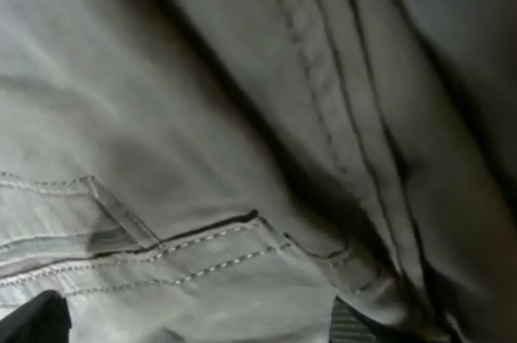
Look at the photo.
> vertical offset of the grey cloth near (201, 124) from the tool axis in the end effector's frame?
1.7 in up
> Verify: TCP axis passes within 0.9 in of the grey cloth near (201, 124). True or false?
false
